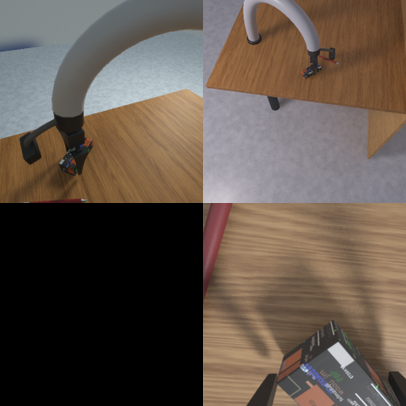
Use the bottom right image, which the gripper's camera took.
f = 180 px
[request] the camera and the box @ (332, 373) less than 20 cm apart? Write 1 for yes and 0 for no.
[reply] 1
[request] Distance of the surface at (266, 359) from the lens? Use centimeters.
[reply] 13.1 cm
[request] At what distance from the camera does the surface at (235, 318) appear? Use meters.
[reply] 0.123 m
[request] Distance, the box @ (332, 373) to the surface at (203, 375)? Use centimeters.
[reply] 9.9 cm
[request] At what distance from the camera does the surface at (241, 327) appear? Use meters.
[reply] 0.125 m
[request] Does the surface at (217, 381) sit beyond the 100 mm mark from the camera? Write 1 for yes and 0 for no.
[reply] 1
